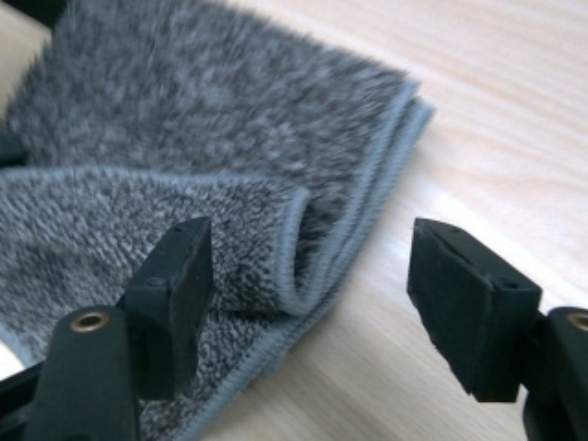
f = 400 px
How far from the camera would you say pixel <291, 116> is, in cm? Round it. Write numbers in words.
fifteen centimetres
Out of the rolled hem at <293, 248> and pixel <210, 127>, which is closer in?
the rolled hem at <293, 248>
Now find how far pixel <243, 225> is from pixel <166, 70>. Measure in cm. Round it. Write numbers in words.
eight centimetres
What's the distance to pixel <243, 225> from the camera position, in cm? Round it. Write numbers in words.
twelve centimetres
Find the depth of pixel <166, 70>. Measure in cm. Round it. Write numbers in words.
fifteen centimetres
Which is at a greater distance from the camera, pixel <449, 79> or pixel <81, 149>?
pixel <449, 79>
